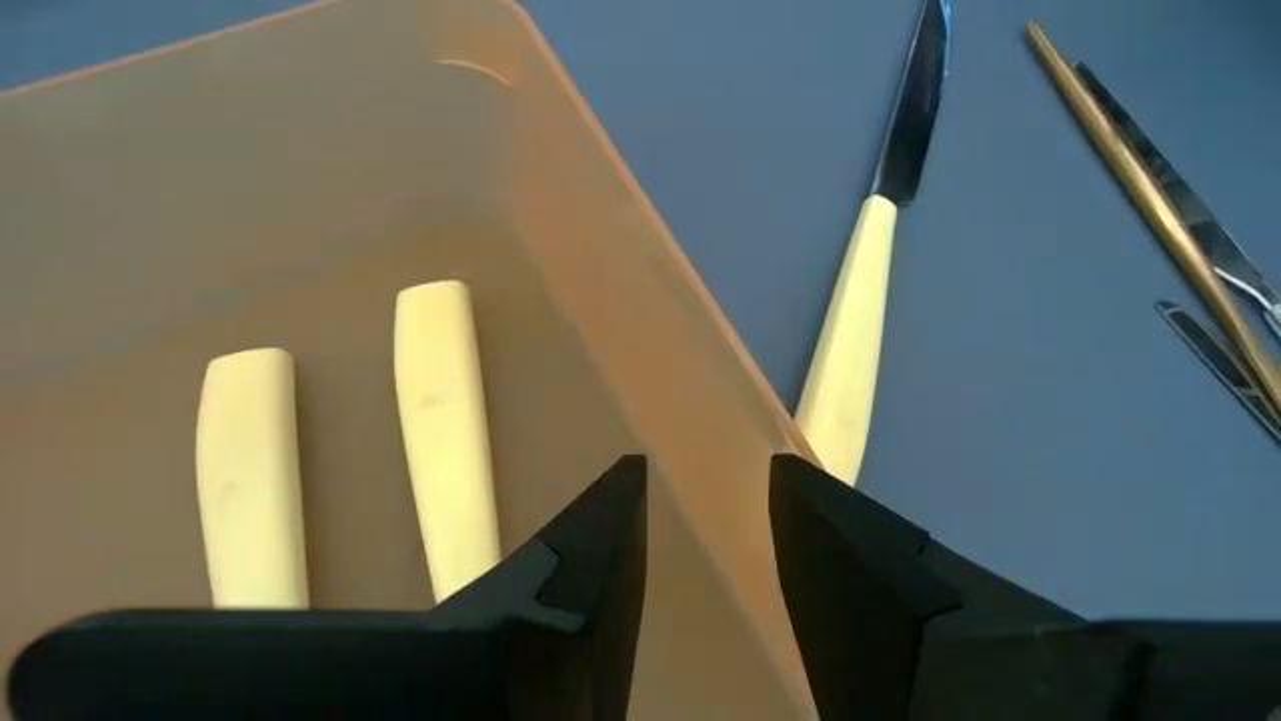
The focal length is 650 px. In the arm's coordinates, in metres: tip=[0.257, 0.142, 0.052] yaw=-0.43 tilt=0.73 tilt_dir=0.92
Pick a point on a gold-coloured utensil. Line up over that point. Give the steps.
Gold-coloured utensil: pixel (1149, 199)
Spot straight below the gripper: (643, 522)
Error right in the image ≈ 0.176 m
Error up in the image ≈ 0.112 m
Image right, in the arm's axes = (cos(yaw), sin(yaw)) = (cos(-0.43), sin(-0.43)) = (0.909, -0.417)
Image up, in the arm's axes = (-sin(yaw), cos(yaw)) = (0.417, 0.909)
Move = error right × image right + error up × image up = 0.176 × (0.909, -0.417) + 0.112 × (0.417, 0.909) = (0.207, 0.028) m
New position = tip + move = (0.257, 0.142) + (0.207, 0.028) = (0.464, 0.170) m
Distance to move = √(0.207² + 0.028²) = 0.209 m
Already lined up (within 0.02 m)? 0.209 ≥ 0.02, so no
